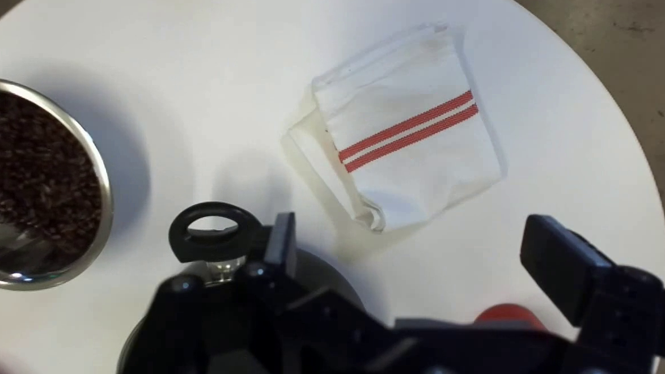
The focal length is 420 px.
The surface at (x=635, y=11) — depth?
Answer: Roughly 109.7 centimetres
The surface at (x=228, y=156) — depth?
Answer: Roughly 44.1 centimetres
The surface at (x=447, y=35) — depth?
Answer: Roughly 39.8 centimetres
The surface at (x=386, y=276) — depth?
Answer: Roughly 48.4 centimetres
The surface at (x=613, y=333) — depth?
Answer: Roughly 8.8 centimetres
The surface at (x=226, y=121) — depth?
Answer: Roughly 42.9 centimetres
